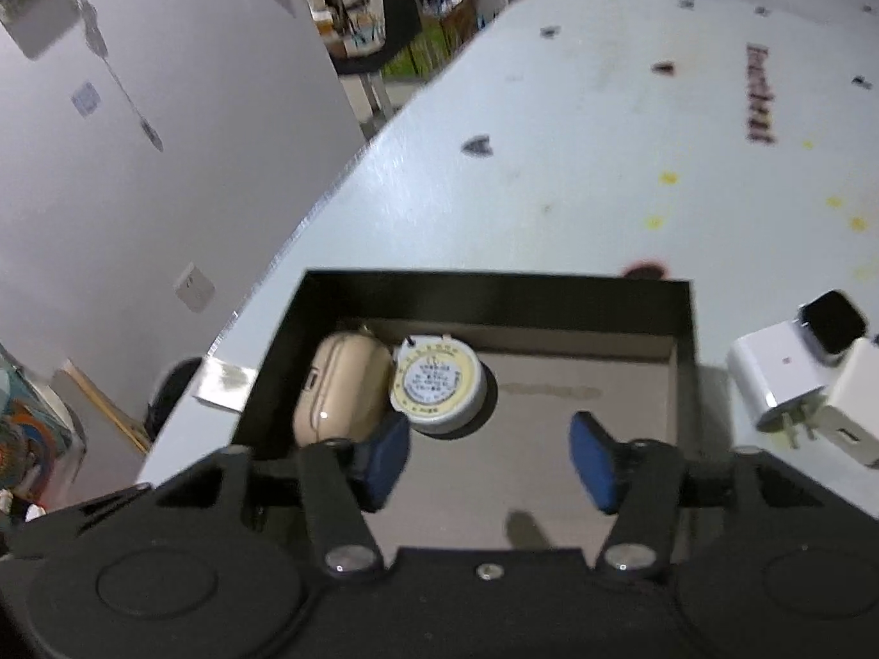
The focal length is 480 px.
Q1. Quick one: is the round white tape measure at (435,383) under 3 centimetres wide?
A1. no

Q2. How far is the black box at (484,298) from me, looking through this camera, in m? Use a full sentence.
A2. The black box at (484,298) lies at roughly 0.234 metres from the camera.

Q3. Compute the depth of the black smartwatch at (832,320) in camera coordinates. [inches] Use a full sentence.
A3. The black smartwatch at (832,320) is at a depth of 9.0 inches.

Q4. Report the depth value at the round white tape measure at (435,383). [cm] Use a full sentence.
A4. The distance from the camera to the round white tape measure at (435,383) is 24.5 centimetres.

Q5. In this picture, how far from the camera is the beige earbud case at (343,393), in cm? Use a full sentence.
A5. From the lens, the beige earbud case at (343,393) is about 22.6 centimetres away.

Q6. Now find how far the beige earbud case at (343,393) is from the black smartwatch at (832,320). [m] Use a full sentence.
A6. distance from the black smartwatch at (832,320) to the beige earbud case at (343,393) is roughly 0.274 metres

